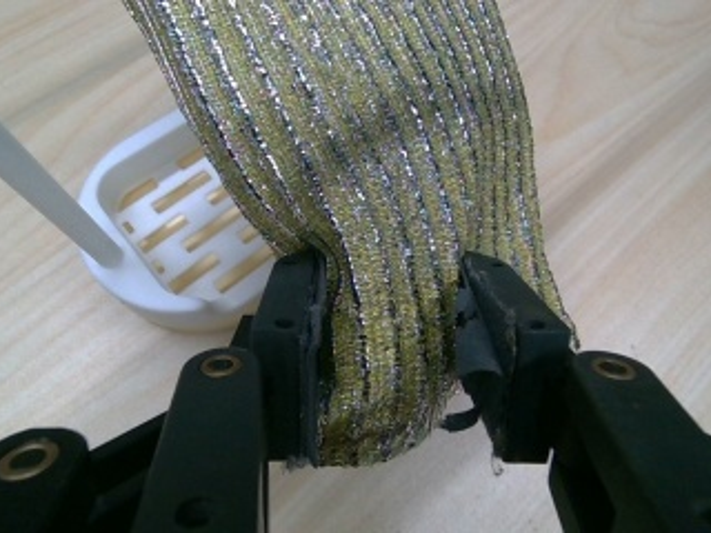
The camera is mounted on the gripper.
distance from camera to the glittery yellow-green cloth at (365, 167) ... 9 centimetres
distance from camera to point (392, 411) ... 9 centimetres
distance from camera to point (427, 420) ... 9 centimetres
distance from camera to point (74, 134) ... 18 centimetres
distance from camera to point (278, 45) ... 8 centimetres
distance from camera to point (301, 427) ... 8 centimetres
